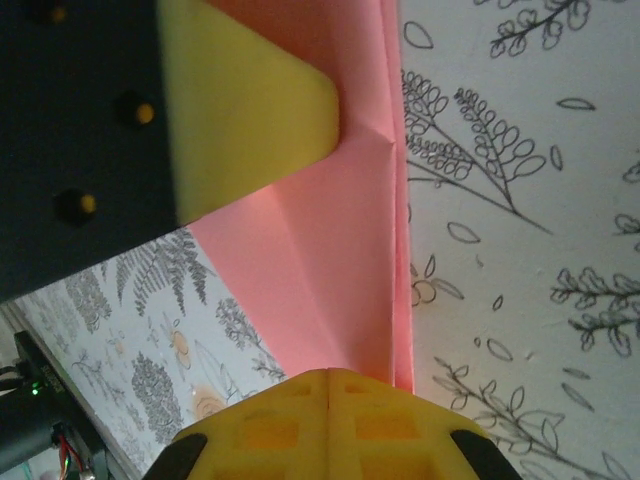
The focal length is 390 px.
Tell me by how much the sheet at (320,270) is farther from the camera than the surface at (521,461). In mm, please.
22 millimetres

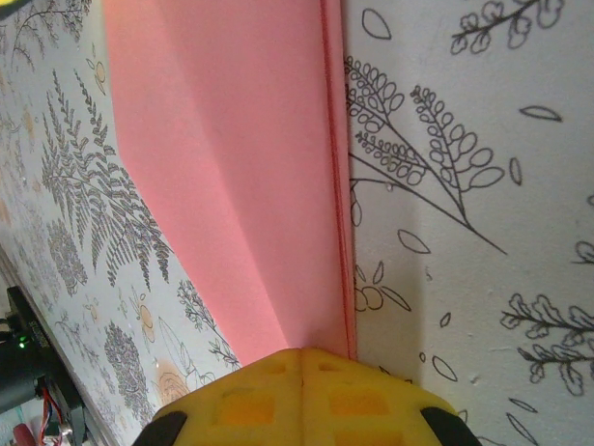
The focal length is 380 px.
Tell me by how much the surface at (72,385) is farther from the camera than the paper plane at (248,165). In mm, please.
236 millimetres

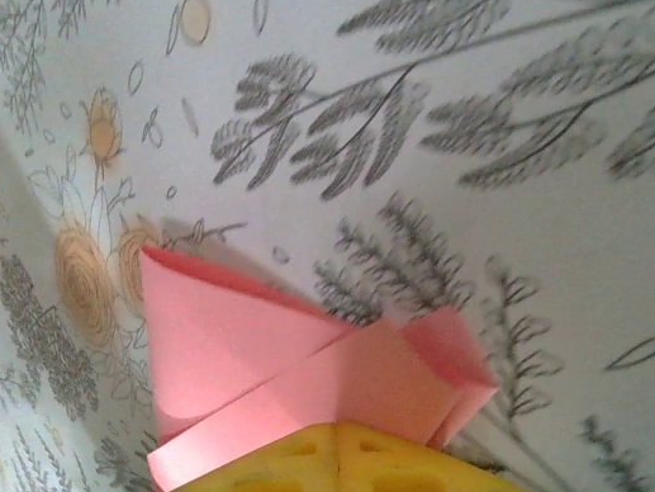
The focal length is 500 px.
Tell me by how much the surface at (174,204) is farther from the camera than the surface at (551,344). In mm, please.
50 millimetres

